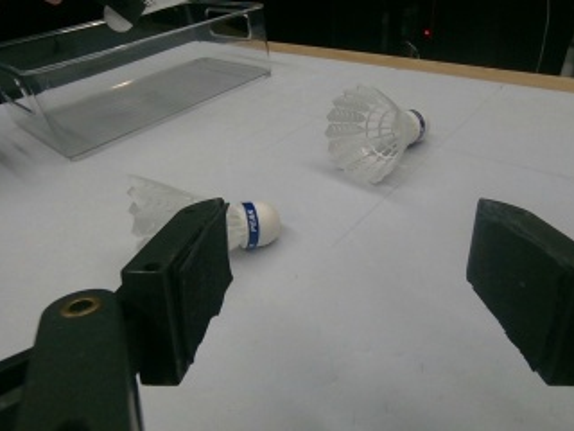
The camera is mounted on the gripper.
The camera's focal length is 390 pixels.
Input: Compute the depth of the spot at pixel (454, 178) in camera coordinates. Answer in a sentence.
Output: It's roughly 9.9 inches from the lens.
Input: Let me know how far beyond the spot at pixel (461, 272) the spot at pixel (304, 83) sits along the viewing direction. Answer in a sentence.
Output: It's 9.8 inches farther away.
Input: From where this photo was taken, how far away is the spot at pixel (200, 153)? Tell me briefly.
Output: Looks like 13.0 inches.
Input: What distance separates the spot at pixel (461, 272) from the spot at pixel (304, 83)? Answer in a sentence.
Output: My estimate is 12.3 inches.
